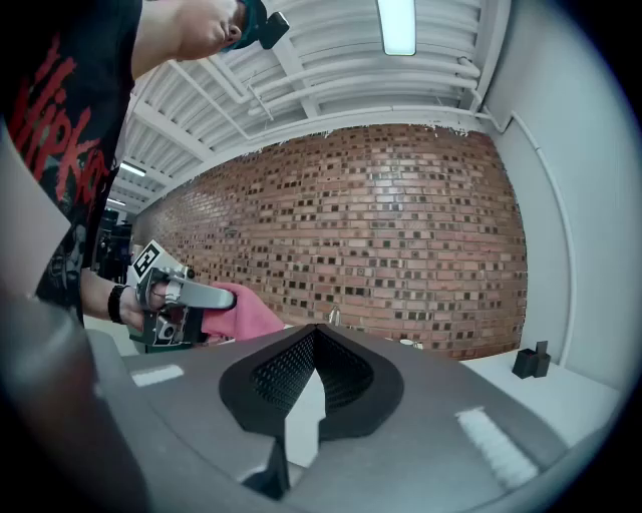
estimated 3D distance, pixel <268, 273> to pixel <281, 315> (centimeters) = 32.6
pixel <312, 248> → pixel <266, 266> length (centimeters) = 39.4
distance pixel <279, 164> to pixel <219, 171> (centimeters) = 99.9
